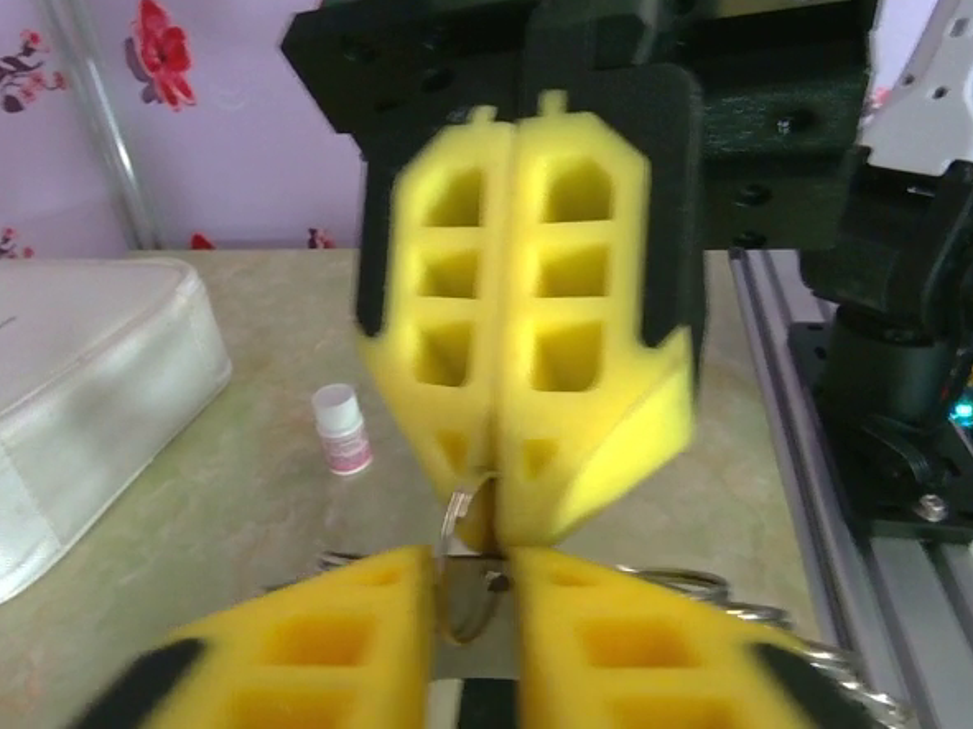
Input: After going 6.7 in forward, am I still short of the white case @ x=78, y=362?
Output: Yes
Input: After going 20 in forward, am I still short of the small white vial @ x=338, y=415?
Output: No
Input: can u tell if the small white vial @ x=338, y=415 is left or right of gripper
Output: left
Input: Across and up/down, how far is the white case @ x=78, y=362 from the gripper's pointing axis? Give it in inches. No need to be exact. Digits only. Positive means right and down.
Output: -9, 5
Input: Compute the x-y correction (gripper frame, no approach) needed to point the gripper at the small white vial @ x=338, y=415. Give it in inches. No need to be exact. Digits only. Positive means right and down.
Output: -3, 6
